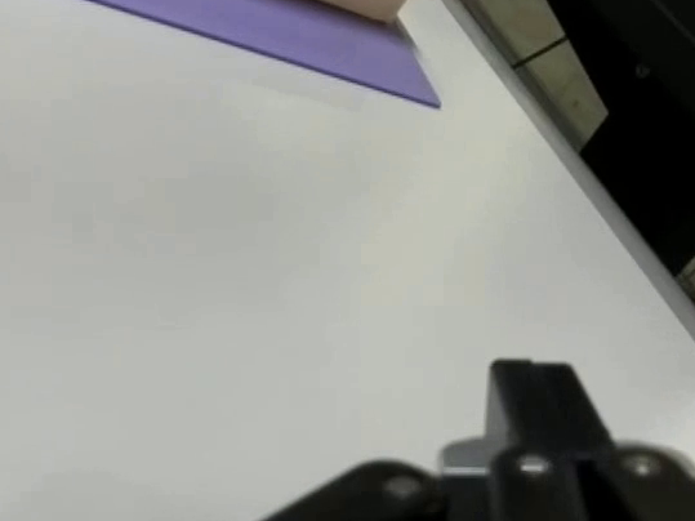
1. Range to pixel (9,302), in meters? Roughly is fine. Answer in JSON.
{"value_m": 0.19}
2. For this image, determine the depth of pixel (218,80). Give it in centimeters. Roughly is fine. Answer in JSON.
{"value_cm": 29}
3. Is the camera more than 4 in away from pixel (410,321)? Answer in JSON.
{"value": true}
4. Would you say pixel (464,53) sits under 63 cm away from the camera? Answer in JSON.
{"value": true}
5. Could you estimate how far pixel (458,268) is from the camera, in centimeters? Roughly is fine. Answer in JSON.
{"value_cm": 28}
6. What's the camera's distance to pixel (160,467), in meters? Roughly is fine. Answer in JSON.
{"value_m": 0.17}
